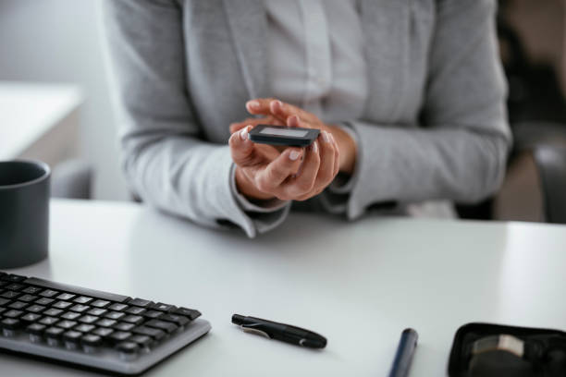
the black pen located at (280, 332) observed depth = 1.168 m
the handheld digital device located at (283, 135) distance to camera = 1.216 m
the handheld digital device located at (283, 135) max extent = 0.087 m
